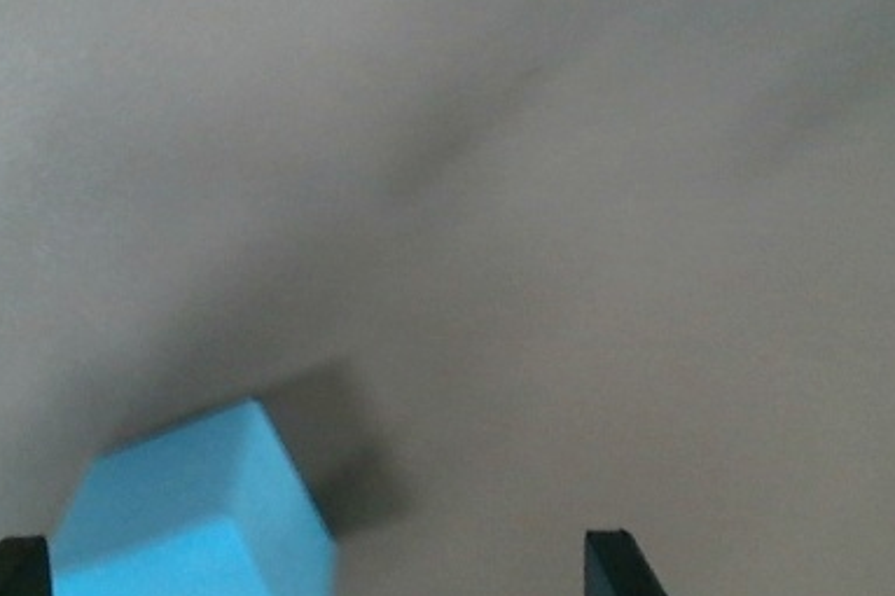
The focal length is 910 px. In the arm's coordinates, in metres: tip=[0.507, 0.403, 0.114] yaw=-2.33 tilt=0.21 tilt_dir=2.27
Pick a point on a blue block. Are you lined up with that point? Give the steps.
Blue block: at (195, 550)
Going straight down, the gripper lands at: (347, 303)
Gap right in the image ≈ -0.034 m
Gap up in the image ≈ -0.034 m
Image right, in the arm's axes = (cos(yaw), sin(yaw)) = (cos(-2.33), sin(-2.33)) = (-0.688, -0.725)
Image up, in the arm's axes = (-sin(yaw), cos(yaw)) = (0.725, -0.688)
Move = gap right × image right + gap up × image up = -0.034 × (-0.688, -0.725) + (-0.034) × (0.725, -0.688) = (-0.001, 0.048) m
Target = tip + move = (0.507, 0.403) + (-0.001, 0.048) = (0.506, 0.451) m
Length of the move = √((-0.001)² + 0.048²) = 0.048 m
Lined up (within 0.02 m)? 0.048 ≥ 0.02, so no
